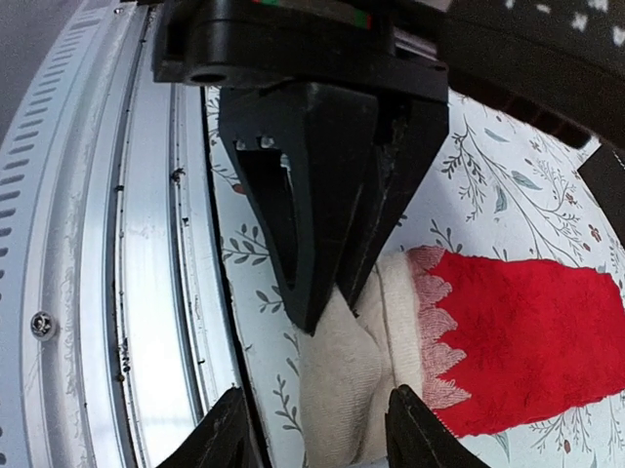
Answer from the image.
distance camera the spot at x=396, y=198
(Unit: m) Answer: Roughly 0.092m.
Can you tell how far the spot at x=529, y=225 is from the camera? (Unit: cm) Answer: Around 18.6cm.
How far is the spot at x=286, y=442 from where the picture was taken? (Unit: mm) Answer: 101mm, roughly.
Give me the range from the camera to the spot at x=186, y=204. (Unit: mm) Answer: 142mm, roughly.
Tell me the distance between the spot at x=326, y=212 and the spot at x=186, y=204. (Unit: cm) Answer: Estimated: 8.6cm.
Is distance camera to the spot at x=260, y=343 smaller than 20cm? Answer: yes
